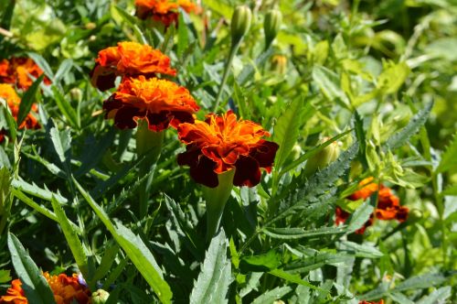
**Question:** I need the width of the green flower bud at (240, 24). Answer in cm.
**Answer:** 1.0cm

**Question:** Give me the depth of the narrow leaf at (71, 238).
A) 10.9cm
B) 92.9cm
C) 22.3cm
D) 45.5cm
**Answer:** D

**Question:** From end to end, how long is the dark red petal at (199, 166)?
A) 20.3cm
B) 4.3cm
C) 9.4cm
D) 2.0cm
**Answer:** D

